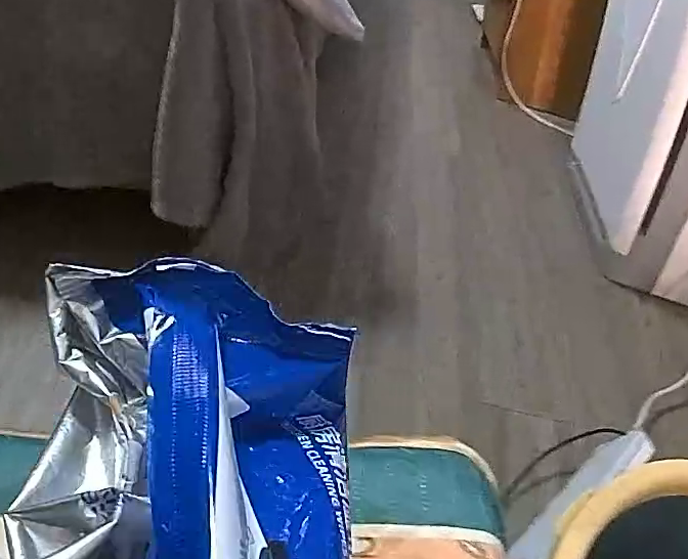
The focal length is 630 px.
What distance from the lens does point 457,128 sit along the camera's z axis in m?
1.269

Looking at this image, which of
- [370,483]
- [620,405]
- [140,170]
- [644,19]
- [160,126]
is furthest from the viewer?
[644,19]

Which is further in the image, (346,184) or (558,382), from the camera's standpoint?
(346,184)

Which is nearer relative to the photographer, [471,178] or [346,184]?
[346,184]

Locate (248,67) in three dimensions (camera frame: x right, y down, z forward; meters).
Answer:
(-0.083, -0.209, 0.585)

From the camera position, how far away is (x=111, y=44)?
574 millimetres

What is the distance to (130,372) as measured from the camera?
0.150 metres

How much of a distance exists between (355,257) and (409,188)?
0.227 meters

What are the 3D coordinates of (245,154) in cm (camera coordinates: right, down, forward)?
(-9.6, -12.9, 63.0)

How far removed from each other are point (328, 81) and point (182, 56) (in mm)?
865

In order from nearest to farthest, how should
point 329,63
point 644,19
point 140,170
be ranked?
point 140,170 < point 644,19 < point 329,63

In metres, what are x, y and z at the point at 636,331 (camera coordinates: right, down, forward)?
(0.431, 0.054, 0.853)

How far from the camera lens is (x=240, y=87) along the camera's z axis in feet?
1.941

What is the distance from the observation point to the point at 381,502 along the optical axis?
30.7 centimetres

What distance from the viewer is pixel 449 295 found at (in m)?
0.837

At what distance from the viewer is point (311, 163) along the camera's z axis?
77.3cm

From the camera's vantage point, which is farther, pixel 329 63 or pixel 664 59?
pixel 329 63

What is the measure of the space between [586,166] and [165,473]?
44.44 inches

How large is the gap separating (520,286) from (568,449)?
10.94 inches

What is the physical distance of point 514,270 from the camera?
91.0 cm

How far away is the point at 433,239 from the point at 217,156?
1.341 ft

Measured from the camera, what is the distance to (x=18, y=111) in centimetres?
62.2

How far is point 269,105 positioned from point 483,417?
1.339 ft
